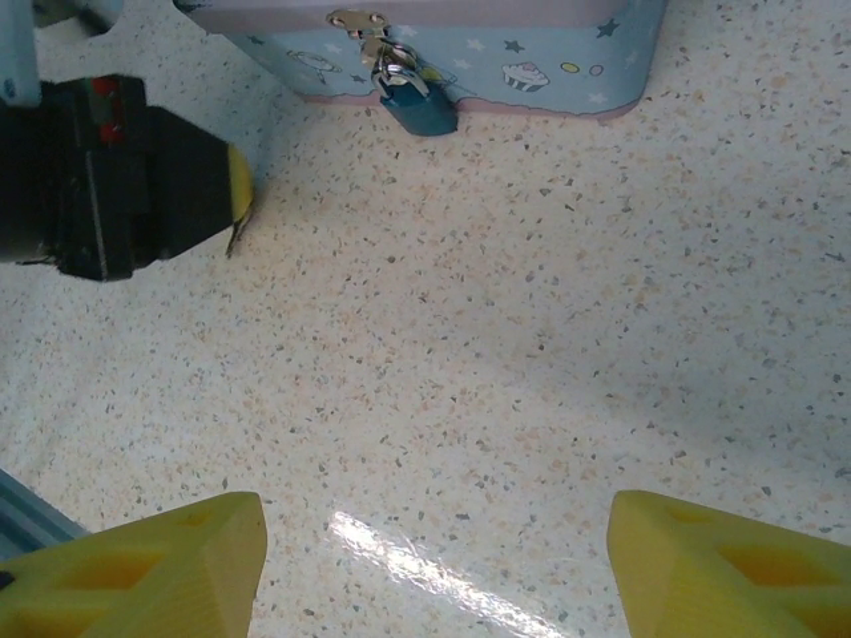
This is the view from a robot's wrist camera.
Would the fingertips overshoot the level of the small dark padlock were the gripper moved 30 cm forward along its axis? Answer: yes
Is 20 cm of forward travel too little to carry the fingertips to the point where they line up with the little cartoon tin at (503, 56)? Answer: no
Which way — left or right — should the gripper slide to line up with the little cartoon tin at (503, 56)? Answer: right
